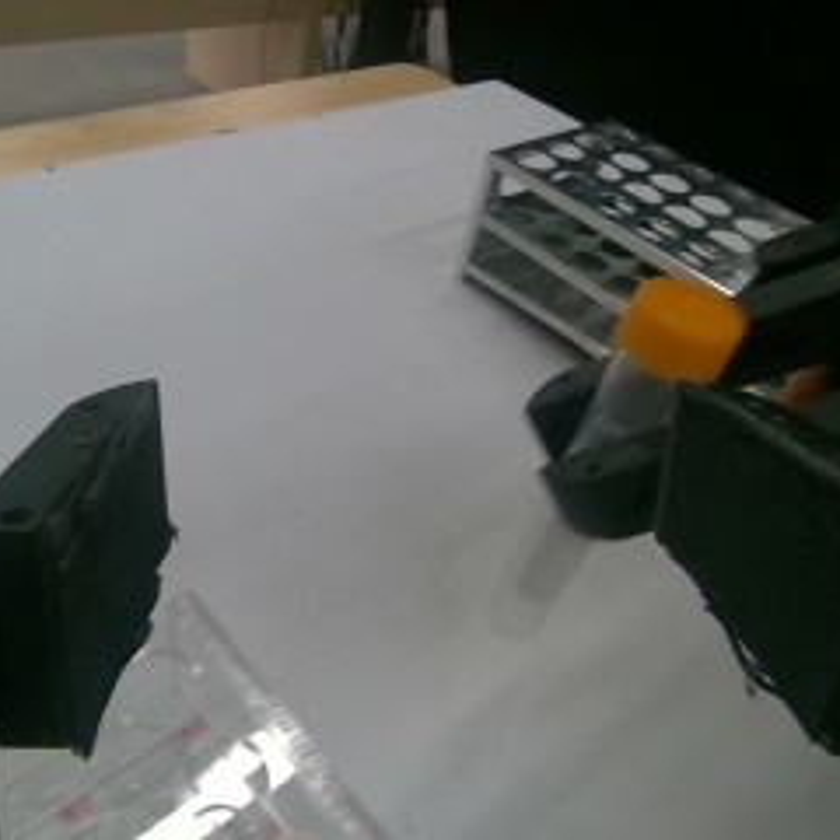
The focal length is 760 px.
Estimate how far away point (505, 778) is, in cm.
22.3
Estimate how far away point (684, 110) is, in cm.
110.6
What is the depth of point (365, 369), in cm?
35.0
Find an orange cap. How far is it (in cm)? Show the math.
Pixel: (684, 323)
Endpoints: (632, 305), (729, 354)
Size in pixels = √((729 − 632)² + (354 − 305)²) = 109 px
Physical size ≈ 1.9 cm
Depth = focal length × physical size ÷ size in pixels = 760 × 1.9 ÷ 109 = 13.2 cm
